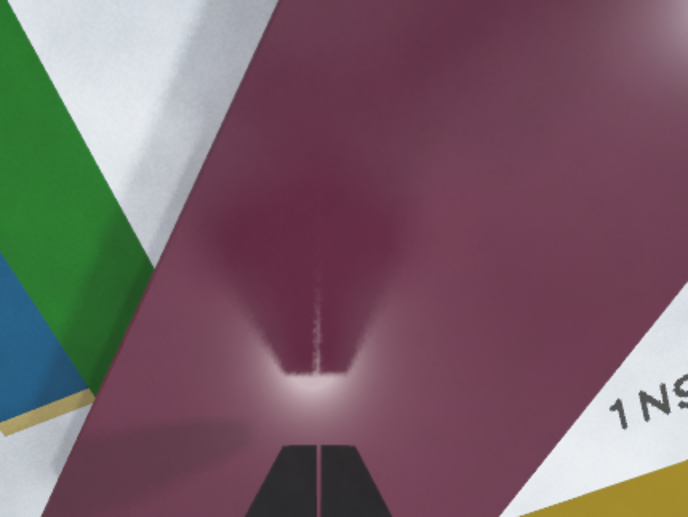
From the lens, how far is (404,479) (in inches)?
5.00

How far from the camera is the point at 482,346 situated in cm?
11.7

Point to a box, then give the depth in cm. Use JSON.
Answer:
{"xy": [413, 248], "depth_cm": 10.9}

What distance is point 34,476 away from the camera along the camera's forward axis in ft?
0.474

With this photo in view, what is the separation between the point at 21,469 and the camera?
0.471ft

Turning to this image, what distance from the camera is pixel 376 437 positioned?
12.3 cm

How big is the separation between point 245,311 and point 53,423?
3.08 inches

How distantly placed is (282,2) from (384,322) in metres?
0.069

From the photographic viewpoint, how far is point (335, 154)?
101mm

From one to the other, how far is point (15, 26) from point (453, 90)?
98 mm

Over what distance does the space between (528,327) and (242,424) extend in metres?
0.073

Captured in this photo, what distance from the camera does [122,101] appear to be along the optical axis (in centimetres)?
11.6

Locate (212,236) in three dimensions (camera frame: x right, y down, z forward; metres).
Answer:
(-0.028, -0.005, 0.105)

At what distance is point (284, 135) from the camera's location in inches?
3.92

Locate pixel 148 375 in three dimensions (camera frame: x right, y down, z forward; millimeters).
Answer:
(-46, 28, 113)
